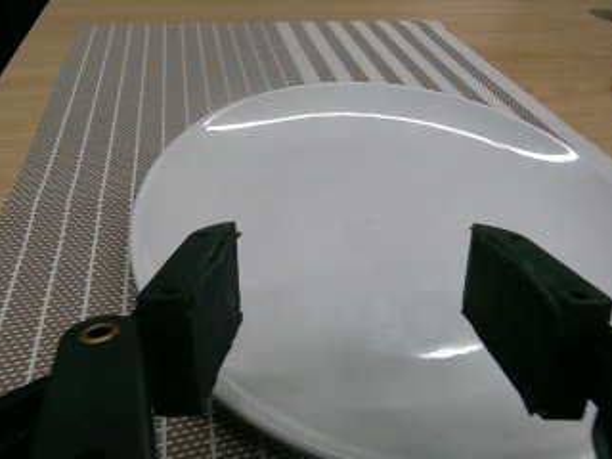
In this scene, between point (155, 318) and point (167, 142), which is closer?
point (155, 318)

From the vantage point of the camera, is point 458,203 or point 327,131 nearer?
point 458,203

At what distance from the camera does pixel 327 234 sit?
167 mm

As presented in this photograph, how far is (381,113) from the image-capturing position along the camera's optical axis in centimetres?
22.6

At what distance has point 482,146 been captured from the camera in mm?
213

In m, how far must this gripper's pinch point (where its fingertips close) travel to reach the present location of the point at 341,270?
0.042

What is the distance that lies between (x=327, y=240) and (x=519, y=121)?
0.129 m

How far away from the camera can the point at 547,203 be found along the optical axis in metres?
0.185

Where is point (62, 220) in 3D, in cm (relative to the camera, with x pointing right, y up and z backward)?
(-10.0, 0.3, -17.0)

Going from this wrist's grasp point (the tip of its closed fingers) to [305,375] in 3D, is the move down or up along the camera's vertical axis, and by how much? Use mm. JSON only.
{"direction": "down", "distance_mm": 37}

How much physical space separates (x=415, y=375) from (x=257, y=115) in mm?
145

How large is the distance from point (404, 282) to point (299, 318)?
4.2cm

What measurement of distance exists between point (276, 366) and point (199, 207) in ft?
0.243

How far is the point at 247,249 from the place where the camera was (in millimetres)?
158

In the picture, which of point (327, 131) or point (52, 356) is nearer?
point (52, 356)

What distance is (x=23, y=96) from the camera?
240 mm

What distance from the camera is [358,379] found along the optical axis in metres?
0.124

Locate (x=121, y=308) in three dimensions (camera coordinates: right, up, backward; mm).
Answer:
(-63, -27, -142)

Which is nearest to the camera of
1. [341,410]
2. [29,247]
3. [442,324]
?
[341,410]

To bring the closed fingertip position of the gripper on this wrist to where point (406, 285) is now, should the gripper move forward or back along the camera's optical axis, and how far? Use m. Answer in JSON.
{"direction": "forward", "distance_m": 0.038}

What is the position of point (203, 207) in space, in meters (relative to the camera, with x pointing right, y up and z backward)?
(-0.041, 0.009, -0.169)

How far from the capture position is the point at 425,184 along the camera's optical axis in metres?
0.194

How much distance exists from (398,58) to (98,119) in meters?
0.215

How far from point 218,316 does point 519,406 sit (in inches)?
3.68

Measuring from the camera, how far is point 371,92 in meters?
0.230

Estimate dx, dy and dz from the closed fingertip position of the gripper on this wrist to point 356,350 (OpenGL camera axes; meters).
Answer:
(0.004, -0.031, -0.018)

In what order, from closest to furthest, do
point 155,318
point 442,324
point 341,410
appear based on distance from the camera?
1. point 155,318
2. point 341,410
3. point 442,324
